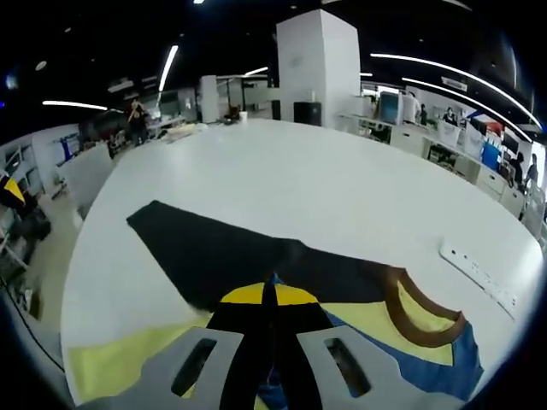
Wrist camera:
Q: How far does the camera sit from the dark template at <223, 251>, in m?
A: Roughly 0.23 meters
Q: Find the depth of the garment at <376, 320>. Give it in m.
A: Roughly 0.13 meters
Q: How far away from the viewer does the surface at <231, 118> sit, in m?
A: Roughly 1.31 meters
Q: Which one is deeper in the image, the surface at <376, 73> or the surface at <273, 59>?
A: The surface at <376, 73>
Q: Please compare the surface at <409, 310> and the surface at <247, 120> and say which is nearer to the camera.
A: The surface at <409, 310>
Q: Which of the surface at <298, 225> and the surface at <312, 67> is the camera farther from?
A: The surface at <312, 67>
Q: Taking depth into account, what's the distance between the garment at <376, 320> and the dark template at <223, 251>, in m?
A: Roughly 0.20 meters
